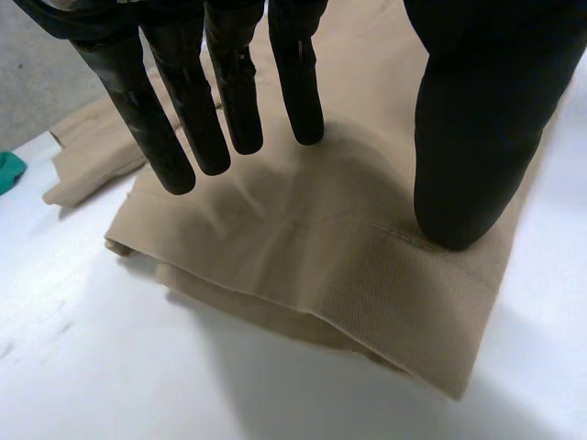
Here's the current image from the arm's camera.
Which is nearer in depth, the point at x=28, y=271 or the point at x=364, y=398? point at x=364, y=398
Which is nearer in depth, the point at x=49, y=92 or the point at x=10, y=190? point at x=10, y=190
Which is nearer in depth, the point at x=256, y=423 or the point at x=16, y=307? point at x=256, y=423
